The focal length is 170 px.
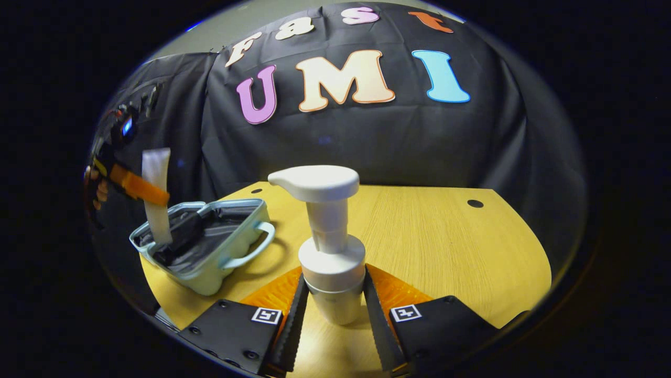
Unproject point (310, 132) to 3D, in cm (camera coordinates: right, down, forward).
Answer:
(-10.7, -28.4, 64.0)

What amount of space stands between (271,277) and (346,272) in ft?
0.81

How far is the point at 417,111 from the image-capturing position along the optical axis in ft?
1.59

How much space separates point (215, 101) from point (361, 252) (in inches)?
47.71

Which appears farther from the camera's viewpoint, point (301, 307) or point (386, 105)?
point (386, 105)

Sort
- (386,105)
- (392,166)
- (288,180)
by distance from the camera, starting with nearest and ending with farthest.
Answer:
(288,180) → (386,105) → (392,166)

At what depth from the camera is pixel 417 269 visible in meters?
0.25

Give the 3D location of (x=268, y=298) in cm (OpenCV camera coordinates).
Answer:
(-4.4, 7.8, 8.3)

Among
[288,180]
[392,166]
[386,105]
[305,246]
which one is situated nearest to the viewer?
[288,180]

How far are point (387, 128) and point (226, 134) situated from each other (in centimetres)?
86.1

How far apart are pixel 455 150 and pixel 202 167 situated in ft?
4.61

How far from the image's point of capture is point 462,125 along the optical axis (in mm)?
444

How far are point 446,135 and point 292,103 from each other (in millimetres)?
635

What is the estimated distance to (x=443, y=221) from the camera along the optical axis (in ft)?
1.20

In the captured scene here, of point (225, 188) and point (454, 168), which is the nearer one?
point (454, 168)

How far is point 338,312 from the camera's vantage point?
0.12 m

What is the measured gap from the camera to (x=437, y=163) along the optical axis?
542 millimetres

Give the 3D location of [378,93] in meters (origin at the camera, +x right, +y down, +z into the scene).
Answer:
(0.156, -0.417, 0.500)

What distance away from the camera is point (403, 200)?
1.665 feet

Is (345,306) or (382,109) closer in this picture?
(345,306)

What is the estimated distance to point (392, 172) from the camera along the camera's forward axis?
0.62 meters

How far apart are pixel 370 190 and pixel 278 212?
33.3 centimetres

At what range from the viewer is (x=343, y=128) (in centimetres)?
59.7
